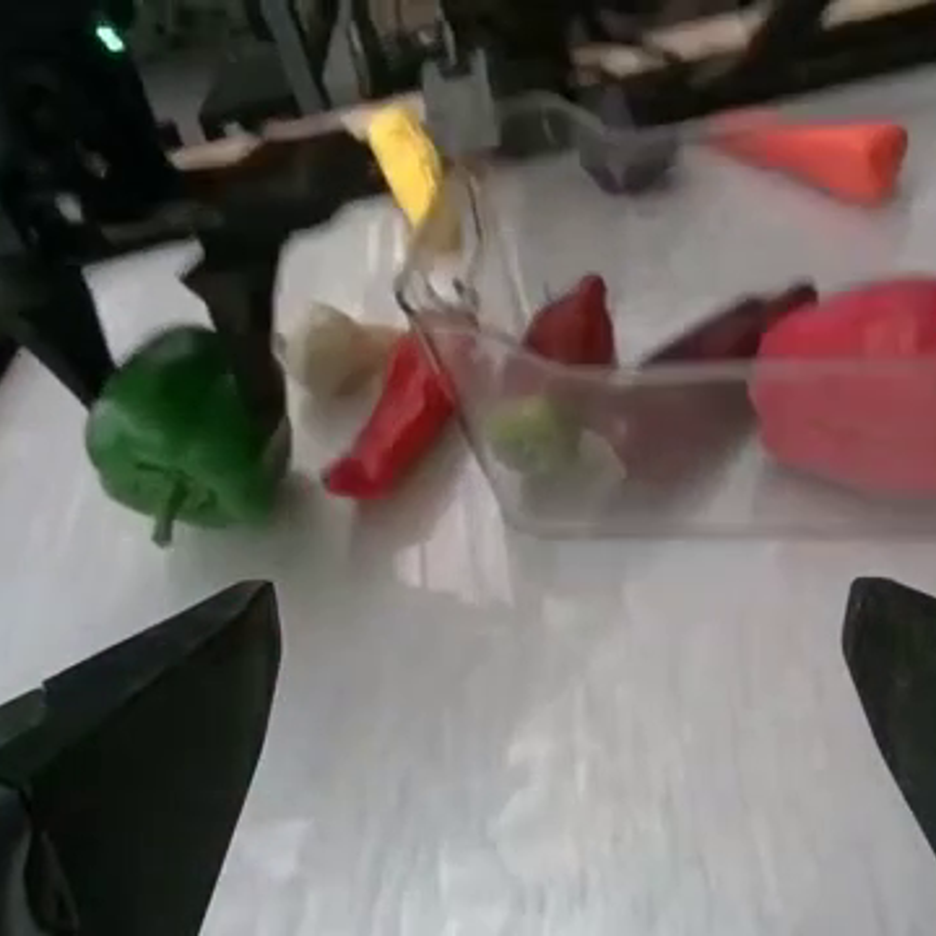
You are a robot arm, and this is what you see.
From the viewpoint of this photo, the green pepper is 31.2 cm away.
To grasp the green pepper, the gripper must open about 7.9 cm.
